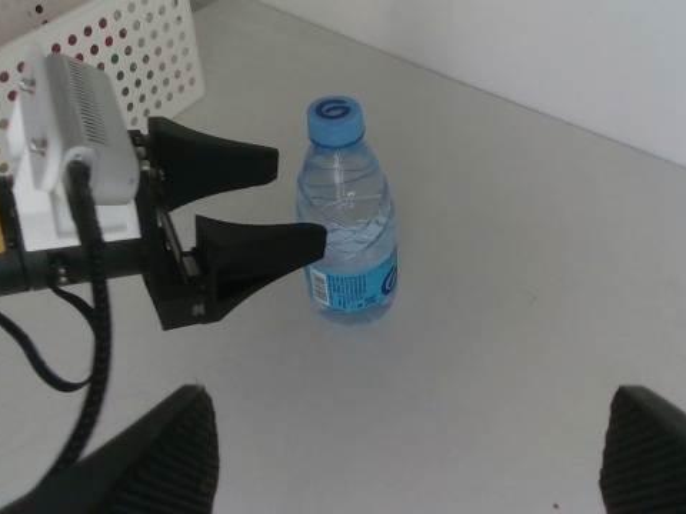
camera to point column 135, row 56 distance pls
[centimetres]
about 57.6 centimetres
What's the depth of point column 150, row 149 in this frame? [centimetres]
about 34.6 centimetres
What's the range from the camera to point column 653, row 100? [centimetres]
about 54.0 centimetres
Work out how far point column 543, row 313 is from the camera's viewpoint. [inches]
about 18.0 inches
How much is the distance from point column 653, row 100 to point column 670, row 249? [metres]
about 0.137 metres
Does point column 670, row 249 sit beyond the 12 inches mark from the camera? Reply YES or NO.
YES
